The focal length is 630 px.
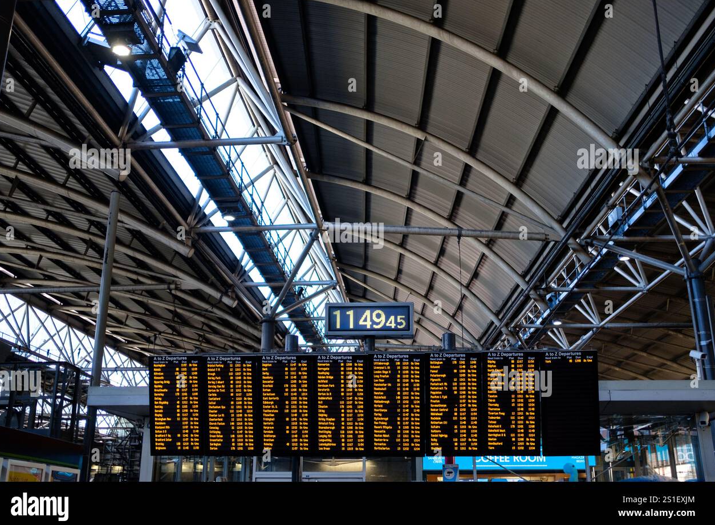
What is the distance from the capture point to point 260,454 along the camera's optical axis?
11.8 metres

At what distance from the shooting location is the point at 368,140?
897 inches

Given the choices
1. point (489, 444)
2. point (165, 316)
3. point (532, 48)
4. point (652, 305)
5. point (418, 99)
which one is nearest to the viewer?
point (489, 444)

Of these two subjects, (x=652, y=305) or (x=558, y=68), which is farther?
(x=652, y=305)

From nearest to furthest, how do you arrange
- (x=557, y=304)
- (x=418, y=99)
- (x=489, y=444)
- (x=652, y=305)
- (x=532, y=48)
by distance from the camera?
(x=489, y=444)
(x=532, y=48)
(x=418, y=99)
(x=557, y=304)
(x=652, y=305)

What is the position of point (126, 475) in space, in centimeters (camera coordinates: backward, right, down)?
(-4378, -1599, 1480)

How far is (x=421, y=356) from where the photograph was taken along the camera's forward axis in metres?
12.0

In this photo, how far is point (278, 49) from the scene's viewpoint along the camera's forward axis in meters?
19.4

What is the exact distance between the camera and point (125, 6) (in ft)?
43.5

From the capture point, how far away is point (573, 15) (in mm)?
14367

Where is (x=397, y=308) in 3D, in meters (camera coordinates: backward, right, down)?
(-12.36, 0.78, 0.90)

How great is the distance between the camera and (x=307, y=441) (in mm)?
11771

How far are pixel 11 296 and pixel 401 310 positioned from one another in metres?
33.3

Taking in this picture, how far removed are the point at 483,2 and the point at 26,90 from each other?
12.3 metres

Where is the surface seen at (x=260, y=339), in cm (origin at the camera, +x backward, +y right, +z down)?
(-4472, -688, 543)

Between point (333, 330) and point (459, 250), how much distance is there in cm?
1330

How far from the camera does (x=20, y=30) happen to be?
46.1ft

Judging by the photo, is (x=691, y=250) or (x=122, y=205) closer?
(x=691, y=250)

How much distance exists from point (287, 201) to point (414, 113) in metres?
11.9

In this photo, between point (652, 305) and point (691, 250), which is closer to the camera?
point (691, 250)

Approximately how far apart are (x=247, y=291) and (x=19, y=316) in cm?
1768

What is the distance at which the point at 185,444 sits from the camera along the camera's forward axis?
39.9ft
